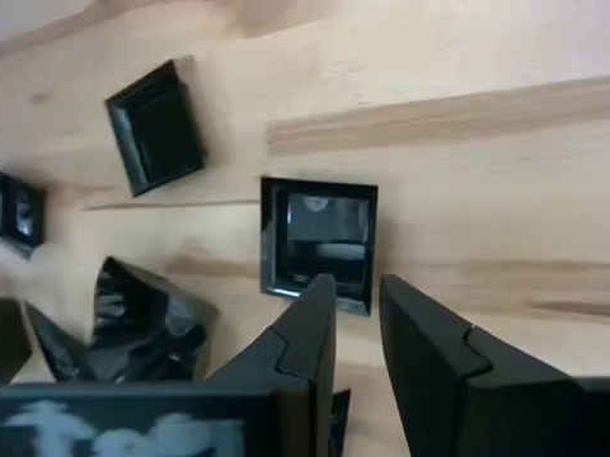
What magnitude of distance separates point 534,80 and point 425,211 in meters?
0.07

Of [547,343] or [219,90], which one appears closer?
[547,343]

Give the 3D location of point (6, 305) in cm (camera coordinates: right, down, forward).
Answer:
(-25.4, 6.6, 36.3)

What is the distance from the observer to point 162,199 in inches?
10.57

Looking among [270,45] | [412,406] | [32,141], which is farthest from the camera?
[32,141]

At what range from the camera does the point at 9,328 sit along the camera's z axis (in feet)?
1.19

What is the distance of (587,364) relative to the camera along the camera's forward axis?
0.17 metres

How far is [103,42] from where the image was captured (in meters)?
0.27

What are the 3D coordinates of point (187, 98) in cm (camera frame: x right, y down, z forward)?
(-6.6, -7.3, 23.5)

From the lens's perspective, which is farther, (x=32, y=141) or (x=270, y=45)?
(x=32, y=141)

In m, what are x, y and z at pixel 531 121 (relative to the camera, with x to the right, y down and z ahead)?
(0.092, -0.043, 0.161)

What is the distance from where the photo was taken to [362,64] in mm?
190

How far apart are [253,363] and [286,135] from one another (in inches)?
6.65

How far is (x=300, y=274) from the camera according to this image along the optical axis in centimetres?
21.3

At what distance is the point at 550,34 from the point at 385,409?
7.44 inches

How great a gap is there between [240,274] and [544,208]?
164 mm

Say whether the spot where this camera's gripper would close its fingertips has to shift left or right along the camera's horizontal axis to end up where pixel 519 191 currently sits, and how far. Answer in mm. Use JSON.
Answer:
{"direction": "right", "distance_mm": 73}

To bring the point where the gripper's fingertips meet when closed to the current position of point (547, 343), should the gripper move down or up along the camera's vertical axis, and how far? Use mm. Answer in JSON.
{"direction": "down", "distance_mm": 32}

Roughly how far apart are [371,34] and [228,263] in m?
0.15

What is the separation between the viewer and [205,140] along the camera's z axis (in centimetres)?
24.3

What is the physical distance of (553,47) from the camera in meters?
0.15

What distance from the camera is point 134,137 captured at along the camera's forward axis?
0.26 meters

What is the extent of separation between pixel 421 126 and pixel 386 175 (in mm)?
27

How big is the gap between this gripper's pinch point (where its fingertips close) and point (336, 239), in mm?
92

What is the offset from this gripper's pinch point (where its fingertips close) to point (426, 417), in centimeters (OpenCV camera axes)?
(0.6, 1.7, -3.5)

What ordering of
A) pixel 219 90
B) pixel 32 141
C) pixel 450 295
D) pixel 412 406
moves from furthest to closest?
pixel 32 141, pixel 219 90, pixel 450 295, pixel 412 406

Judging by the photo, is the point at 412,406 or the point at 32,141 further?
the point at 32,141
